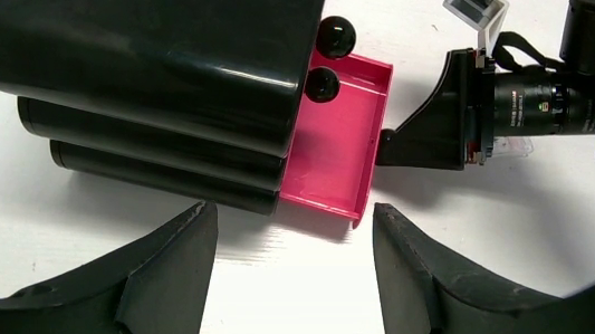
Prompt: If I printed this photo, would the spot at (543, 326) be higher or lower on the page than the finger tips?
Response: In the photo, the spot at (543, 326) appears lower than the finger tips.

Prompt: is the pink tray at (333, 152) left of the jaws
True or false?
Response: false

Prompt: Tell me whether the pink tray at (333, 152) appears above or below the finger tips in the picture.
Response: The pink tray at (333, 152) appears above the finger tips in the picture.

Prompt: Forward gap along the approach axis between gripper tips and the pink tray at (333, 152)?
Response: The pink tray at (333, 152) lies ahead of the gripper tips, along the gripper axis, by 19.9 centimeters.

